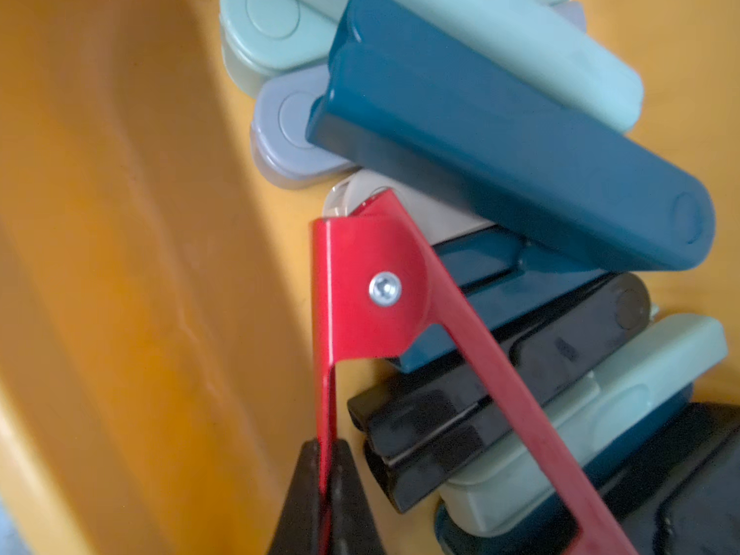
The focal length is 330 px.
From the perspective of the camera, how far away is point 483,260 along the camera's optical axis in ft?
0.44

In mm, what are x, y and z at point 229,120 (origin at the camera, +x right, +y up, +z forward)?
(-53, 54, 116)

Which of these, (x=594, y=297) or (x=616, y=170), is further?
(x=594, y=297)

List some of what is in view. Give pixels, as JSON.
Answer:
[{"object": "red pruning pliers", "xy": [371, 264]}]

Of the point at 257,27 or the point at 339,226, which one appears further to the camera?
the point at 257,27

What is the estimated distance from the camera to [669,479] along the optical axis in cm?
15.1

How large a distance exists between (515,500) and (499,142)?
0.12 meters

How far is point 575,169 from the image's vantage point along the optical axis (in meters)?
0.11

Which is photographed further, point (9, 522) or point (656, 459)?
point (656, 459)

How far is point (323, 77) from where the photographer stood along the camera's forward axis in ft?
0.35

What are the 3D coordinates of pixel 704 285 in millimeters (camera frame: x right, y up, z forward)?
(154, -3, 177)

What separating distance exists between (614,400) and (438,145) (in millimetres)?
131

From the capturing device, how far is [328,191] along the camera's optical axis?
131 mm

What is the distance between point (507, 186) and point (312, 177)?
0.06 metres

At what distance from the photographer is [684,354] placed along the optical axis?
167 mm

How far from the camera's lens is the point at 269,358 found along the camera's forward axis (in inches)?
4.99

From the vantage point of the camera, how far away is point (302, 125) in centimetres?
10.4

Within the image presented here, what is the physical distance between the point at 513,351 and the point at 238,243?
0.376ft
